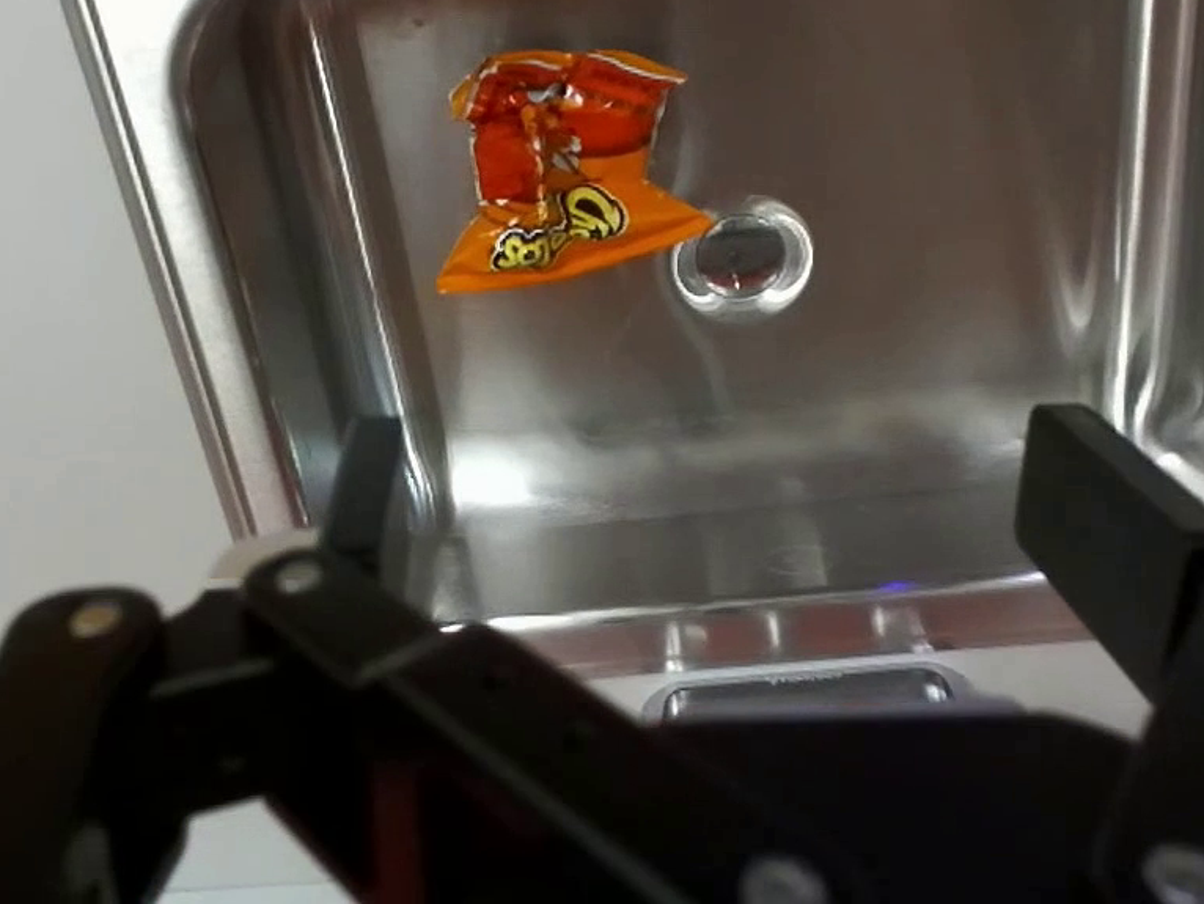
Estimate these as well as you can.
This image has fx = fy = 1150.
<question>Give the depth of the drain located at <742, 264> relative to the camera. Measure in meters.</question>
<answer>Around 0.552 meters.</answer>
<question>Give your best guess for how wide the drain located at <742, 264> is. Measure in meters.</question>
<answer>0.066 meters</answer>
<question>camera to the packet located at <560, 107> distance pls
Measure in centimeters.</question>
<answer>That's 49.6 centimeters.</answer>
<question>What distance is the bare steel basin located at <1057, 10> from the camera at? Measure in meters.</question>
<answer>Looks like 0.487 meters.</answer>
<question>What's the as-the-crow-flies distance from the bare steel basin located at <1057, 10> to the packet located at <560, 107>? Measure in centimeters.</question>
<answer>The distance is about 21.3 centimeters.</answer>
